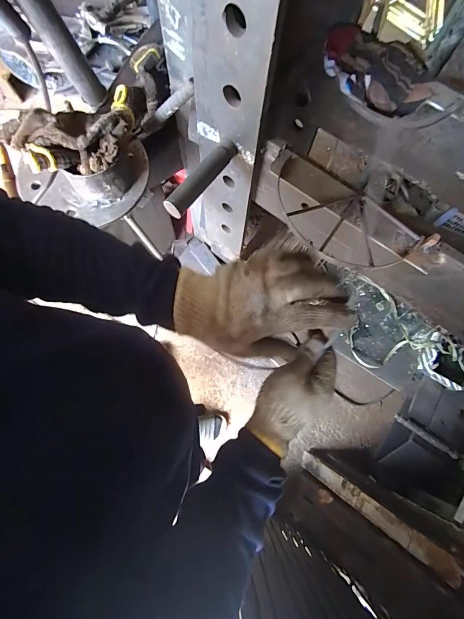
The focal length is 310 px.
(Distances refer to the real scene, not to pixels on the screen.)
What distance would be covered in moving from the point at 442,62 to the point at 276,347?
3.893ft

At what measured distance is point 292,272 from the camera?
30.7cm

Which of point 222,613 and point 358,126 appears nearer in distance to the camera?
point 222,613

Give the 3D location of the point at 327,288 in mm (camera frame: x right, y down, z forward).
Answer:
(92, -20, 299)

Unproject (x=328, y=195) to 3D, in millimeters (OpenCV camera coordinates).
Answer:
(143, -170, 463)

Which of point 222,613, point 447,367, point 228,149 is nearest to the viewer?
point 222,613

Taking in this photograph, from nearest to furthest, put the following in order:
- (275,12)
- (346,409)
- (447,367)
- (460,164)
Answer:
(275,12) → (460,164) → (447,367) → (346,409)

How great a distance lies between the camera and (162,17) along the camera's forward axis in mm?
497

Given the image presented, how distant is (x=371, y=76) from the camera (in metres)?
0.498

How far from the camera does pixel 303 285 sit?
297 millimetres

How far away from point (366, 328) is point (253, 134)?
28.40 inches

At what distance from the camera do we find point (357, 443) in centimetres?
124.0

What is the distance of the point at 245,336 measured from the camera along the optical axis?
0.992ft

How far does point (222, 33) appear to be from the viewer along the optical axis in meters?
0.377

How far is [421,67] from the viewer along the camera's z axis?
529 millimetres

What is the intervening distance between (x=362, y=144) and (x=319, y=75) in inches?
6.91

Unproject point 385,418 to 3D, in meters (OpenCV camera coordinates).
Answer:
(0.619, 0.440, 1.254)

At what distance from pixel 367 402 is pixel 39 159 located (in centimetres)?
131.3

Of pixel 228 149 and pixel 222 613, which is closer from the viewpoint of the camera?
pixel 222 613

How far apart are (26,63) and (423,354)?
1271 mm

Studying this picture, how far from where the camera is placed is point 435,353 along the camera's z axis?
2.974 ft

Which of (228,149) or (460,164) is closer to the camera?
(228,149)

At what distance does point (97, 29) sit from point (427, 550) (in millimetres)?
1395
